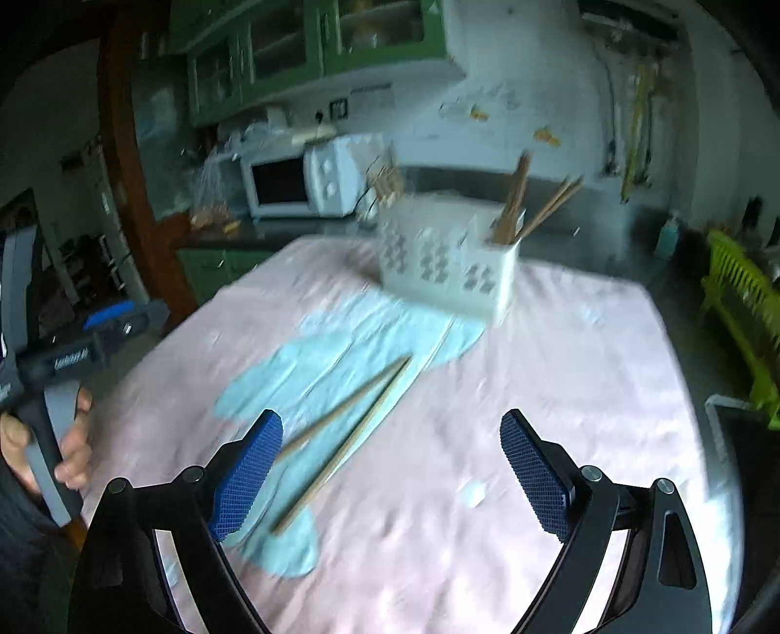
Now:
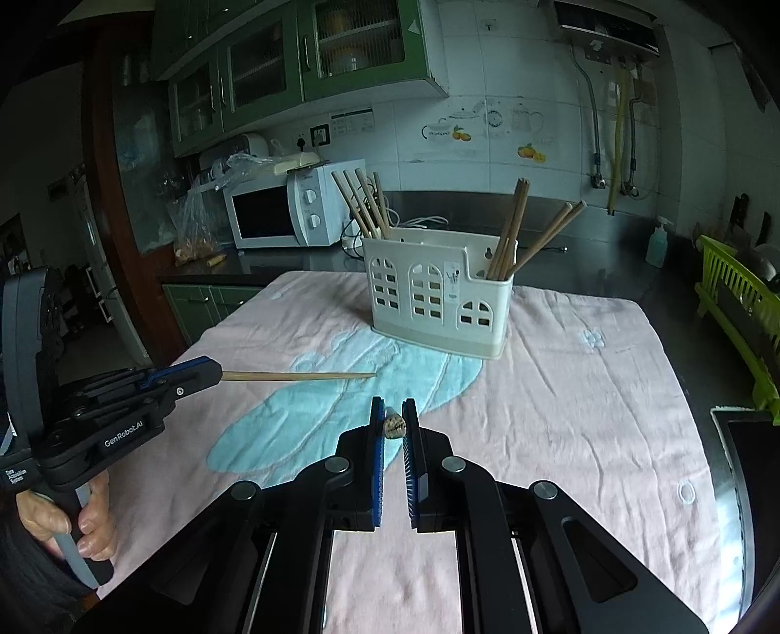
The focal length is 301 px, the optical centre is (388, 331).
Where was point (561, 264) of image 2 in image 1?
[572, 246]
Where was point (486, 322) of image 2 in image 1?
[489, 289]
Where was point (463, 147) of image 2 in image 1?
[480, 127]
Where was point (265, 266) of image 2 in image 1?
[279, 232]
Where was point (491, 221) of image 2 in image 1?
[502, 196]
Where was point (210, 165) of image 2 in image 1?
[228, 135]
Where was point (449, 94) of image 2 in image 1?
[468, 75]
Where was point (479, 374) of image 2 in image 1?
[480, 337]
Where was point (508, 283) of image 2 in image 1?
[512, 253]
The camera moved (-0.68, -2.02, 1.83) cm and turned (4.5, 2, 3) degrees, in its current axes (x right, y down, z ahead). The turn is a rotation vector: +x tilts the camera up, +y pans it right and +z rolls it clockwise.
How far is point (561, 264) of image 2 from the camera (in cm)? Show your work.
Match in image 1: (572, 246)
Lens distortion: too large to triangulate
Estimated depth ≈ 65.9 cm
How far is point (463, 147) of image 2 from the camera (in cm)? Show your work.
Match in image 1: (480, 127)
Lens distortion: too large to triangulate
Estimated depth ≈ 87.0 cm
